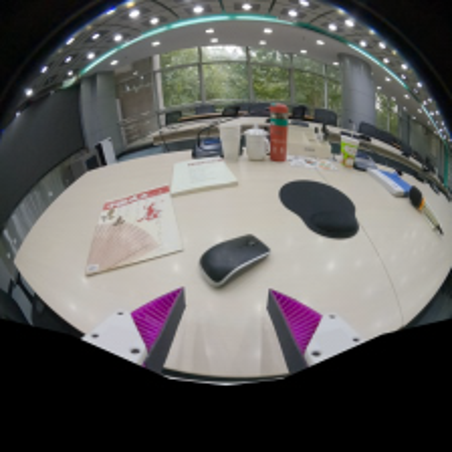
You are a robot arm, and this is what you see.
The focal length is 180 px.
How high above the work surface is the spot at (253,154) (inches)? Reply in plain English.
Relative to the work surface, the height of the spot at (253,154) is 1.1 in.

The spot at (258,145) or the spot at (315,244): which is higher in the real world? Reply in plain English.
The one that's higher is the spot at (258,145).

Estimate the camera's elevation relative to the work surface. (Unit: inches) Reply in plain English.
The camera is 8.6 in above the work surface.

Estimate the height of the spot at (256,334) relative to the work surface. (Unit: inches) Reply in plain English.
Measured up from the work surface, the spot at (256,334) is at 0.0 in.

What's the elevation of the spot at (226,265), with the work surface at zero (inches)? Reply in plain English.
Measured up from the work surface, the spot at (226,265) is at 1.0 in.

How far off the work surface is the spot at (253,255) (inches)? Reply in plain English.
Measured up from the work surface, the spot at (253,255) is at 0.8 in.

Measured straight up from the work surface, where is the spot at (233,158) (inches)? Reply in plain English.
Relative to the work surface, the height of the spot at (233,158) is 0.6 in.

